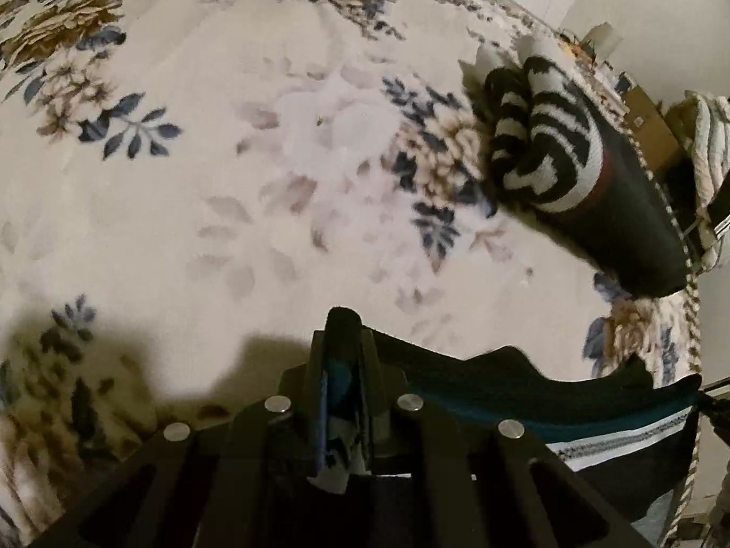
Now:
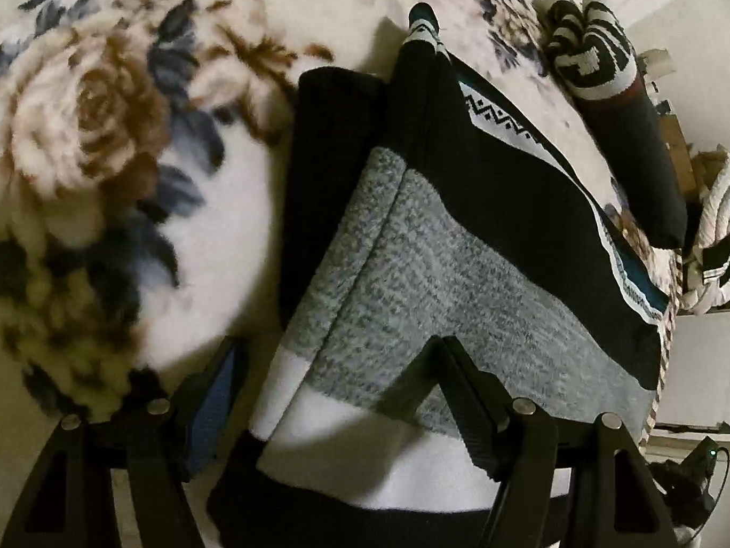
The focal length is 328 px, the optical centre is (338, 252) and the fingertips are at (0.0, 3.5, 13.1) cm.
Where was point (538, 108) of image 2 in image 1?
[490, 285]
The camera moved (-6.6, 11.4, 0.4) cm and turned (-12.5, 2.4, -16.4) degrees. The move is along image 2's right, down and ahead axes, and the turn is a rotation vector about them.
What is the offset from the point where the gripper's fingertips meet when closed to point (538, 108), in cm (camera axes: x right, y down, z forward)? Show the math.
Same point in image 1: (490, 285)
Lens distortion: too large to triangulate
Depth: about 19.7 cm
Right of the camera: about 15.2 cm
Down from the camera: about -10.9 cm
Offset = (right, down, depth) - fingertips = (15.2, -10.9, 19.7) - (0.0, 3.5, 13.1) = (15.2, -14.4, 6.6) cm
Between the fingers? no
